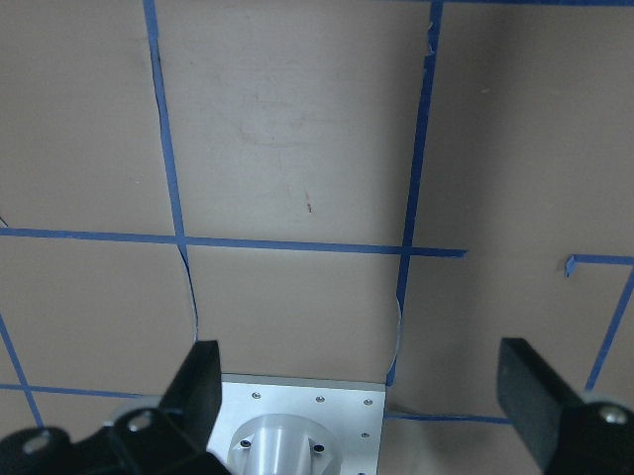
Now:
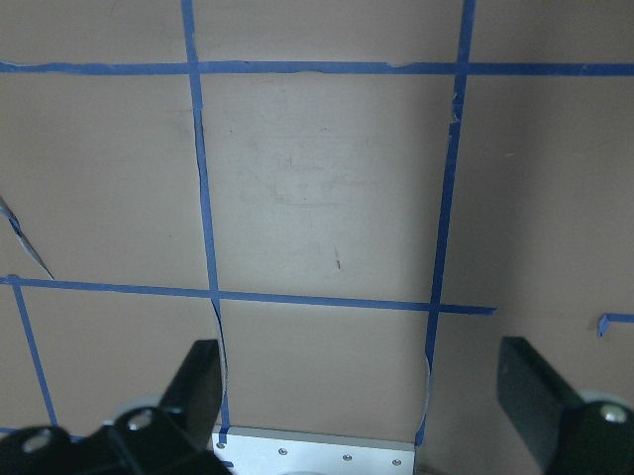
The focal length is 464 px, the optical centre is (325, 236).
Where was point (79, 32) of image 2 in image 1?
out of view
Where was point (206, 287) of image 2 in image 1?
[172, 233]
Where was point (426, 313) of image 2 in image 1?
[398, 256]
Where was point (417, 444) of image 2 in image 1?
[388, 385]
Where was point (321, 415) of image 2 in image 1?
[293, 359]
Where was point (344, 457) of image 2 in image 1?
[317, 399]
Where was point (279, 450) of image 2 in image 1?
[253, 394]
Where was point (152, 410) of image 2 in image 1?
on the gripper
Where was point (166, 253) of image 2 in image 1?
[127, 197]
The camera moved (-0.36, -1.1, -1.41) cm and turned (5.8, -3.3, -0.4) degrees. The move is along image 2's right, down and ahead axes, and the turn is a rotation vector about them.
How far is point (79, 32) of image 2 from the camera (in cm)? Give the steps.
In image 1: out of view, so can't triangulate
Estimated depth ≈ 41.8 cm
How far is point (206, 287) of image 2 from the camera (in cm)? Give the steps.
In image 1: (172, 233)
Lens distortion: small
With the camera's turn undone = (172, 233) rotated by (-5.8, 3.3, 0.4) degrees = (200, 279)
Disparity in y = 279 − 287 = -8 px, too small to triangulate
Estimated depth ≈ 50.5 cm
